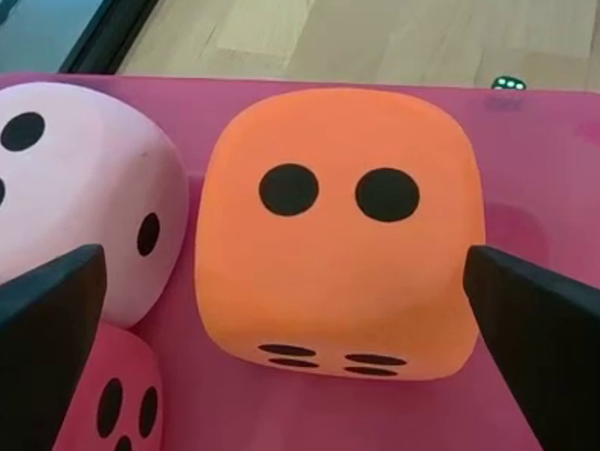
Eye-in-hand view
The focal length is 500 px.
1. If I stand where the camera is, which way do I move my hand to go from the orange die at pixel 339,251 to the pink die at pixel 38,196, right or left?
left
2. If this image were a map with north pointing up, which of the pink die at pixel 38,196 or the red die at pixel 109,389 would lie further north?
the pink die
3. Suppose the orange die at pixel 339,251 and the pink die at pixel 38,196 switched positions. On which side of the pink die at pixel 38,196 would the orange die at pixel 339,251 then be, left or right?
left
